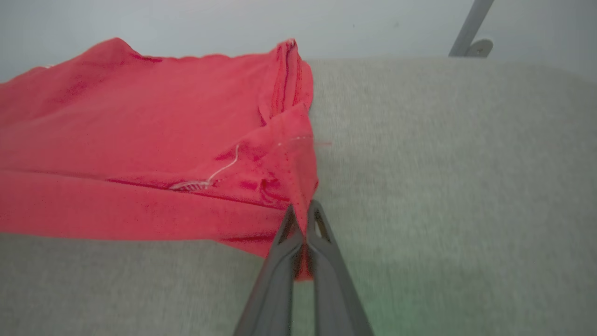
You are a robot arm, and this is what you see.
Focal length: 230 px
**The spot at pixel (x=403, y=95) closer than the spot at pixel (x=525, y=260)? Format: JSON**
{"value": false}

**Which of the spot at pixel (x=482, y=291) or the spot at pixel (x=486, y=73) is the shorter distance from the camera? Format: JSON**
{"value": "spot at pixel (x=482, y=291)"}

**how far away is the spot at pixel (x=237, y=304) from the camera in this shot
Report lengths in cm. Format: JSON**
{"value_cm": 13.6}

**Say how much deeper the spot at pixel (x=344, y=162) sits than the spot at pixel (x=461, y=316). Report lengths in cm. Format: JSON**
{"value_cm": 5.2}

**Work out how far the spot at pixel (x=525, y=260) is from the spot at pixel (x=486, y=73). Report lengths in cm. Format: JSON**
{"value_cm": 18.5}

